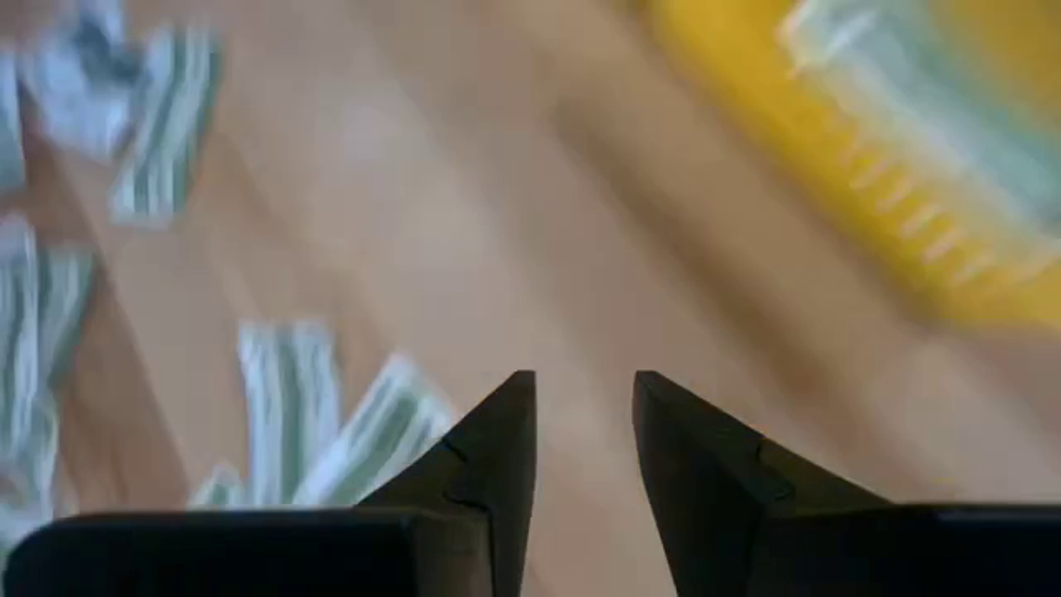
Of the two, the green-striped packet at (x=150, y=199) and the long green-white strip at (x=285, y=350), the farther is the green-striped packet.
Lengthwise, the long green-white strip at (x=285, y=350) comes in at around 57 millimeters.
